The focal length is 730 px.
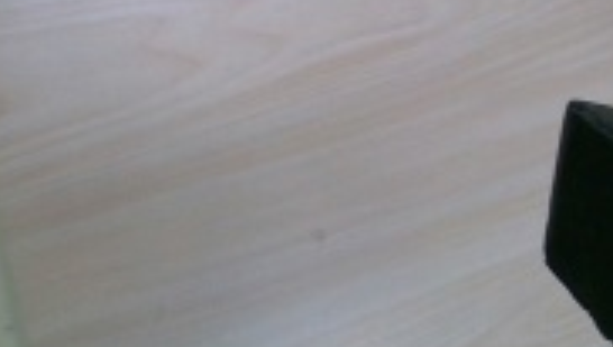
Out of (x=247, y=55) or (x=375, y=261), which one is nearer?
(x=247, y=55)

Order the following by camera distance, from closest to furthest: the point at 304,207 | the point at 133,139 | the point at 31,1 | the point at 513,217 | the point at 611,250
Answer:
the point at 611,250 < the point at 31,1 < the point at 133,139 < the point at 304,207 < the point at 513,217

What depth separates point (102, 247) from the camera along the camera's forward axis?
286 mm

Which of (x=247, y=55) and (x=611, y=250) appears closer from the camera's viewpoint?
(x=611, y=250)

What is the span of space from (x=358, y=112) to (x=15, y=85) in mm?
151

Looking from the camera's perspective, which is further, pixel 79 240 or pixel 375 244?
pixel 375 244

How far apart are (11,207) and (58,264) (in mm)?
29

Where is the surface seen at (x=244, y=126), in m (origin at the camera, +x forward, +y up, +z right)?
(0.309, 0.020, -0.027)

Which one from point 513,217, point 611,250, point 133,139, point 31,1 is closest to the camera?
point 611,250

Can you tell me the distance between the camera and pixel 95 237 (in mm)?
285

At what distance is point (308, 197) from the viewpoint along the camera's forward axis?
0.33 meters

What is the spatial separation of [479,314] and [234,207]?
0.14 metres

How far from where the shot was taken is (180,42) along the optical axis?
29.3 cm

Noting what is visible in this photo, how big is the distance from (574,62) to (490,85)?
0.176 ft

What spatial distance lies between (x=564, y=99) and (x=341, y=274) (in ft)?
0.49

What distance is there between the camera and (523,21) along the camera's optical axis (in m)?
0.37

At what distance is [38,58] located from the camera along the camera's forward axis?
0.875 feet

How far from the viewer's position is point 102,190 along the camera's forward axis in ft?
0.93

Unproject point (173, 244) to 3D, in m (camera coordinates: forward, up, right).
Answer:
(0.300, -0.029, -0.055)

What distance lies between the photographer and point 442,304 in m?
0.36

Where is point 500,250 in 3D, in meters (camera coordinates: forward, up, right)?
(0.377, -0.036, 0.091)

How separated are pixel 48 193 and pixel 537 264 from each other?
0.24m

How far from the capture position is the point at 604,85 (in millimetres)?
400
